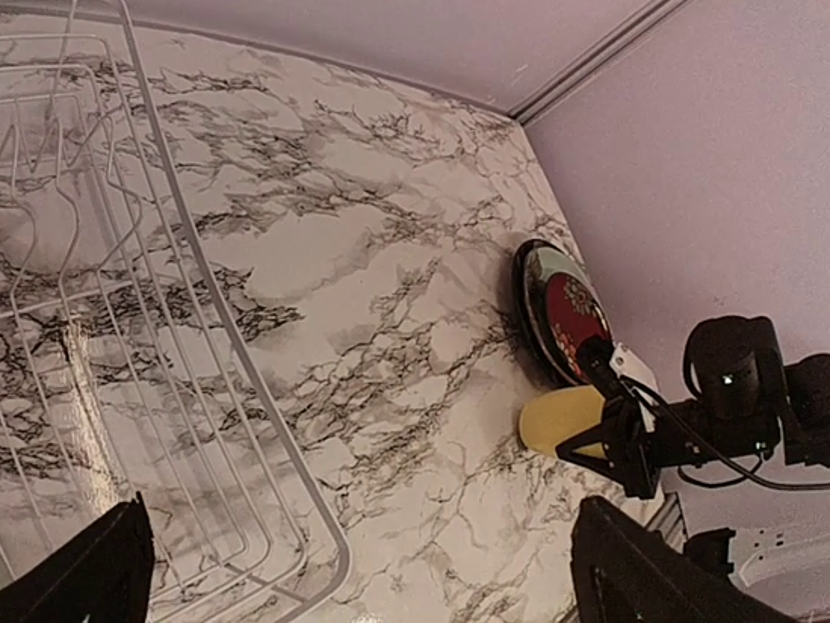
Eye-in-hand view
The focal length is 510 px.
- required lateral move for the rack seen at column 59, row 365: Left
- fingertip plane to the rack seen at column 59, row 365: 18 cm
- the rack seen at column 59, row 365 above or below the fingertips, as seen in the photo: Above
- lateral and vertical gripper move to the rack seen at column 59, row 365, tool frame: Left by 19 cm / down by 9 cm
